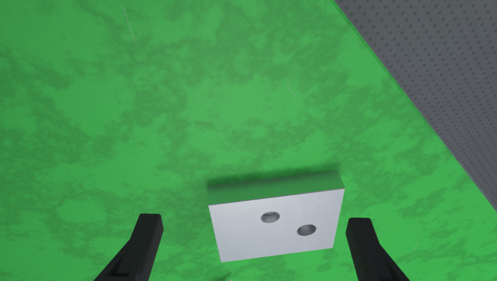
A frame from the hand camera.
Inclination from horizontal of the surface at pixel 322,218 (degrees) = 0
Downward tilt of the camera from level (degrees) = 48
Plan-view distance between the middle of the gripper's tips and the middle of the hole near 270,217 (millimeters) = 126
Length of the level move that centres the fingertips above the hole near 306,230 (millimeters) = 162
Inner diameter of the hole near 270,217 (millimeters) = 17
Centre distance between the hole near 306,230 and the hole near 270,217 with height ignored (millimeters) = 45
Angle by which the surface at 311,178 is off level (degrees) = 90
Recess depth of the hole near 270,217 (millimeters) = 8
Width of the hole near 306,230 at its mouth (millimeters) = 19
